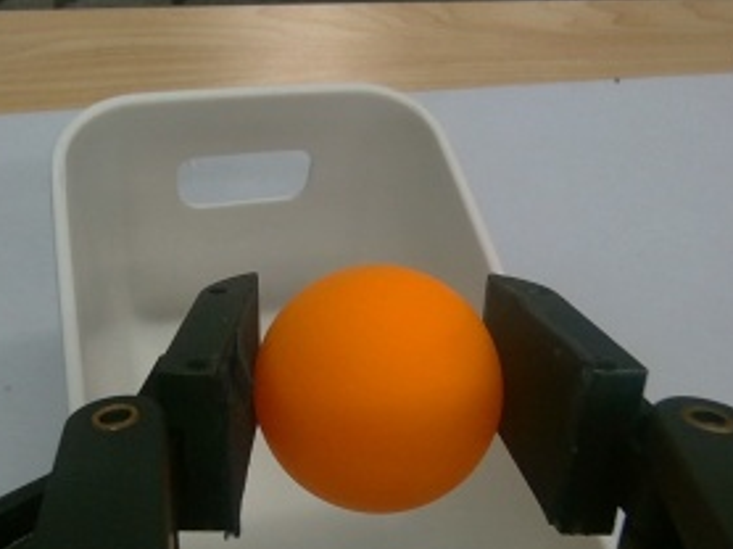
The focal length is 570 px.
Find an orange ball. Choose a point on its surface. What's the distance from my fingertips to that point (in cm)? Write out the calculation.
Where the fingertips would meet: pixel (365, 324), depth ~ 11.2 cm
Orange ball: pixel (378, 362), depth ~ 8.9 cm
Ahead = object depth - fingertip depth = 8.9 - 11.2 = -2.3 cm
Right of the fingertips ~ 0.0 cm
Down from the fingertips ~ 0.6 cm
Total distance = sqrt(ahead**2 + right**2 + down**2) = sqrt((-2.3)**2 + 0.0**2 + 0.6**2) = 2.4 cm
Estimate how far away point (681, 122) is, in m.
0.325
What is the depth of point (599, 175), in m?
0.297
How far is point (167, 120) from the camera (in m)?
0.154
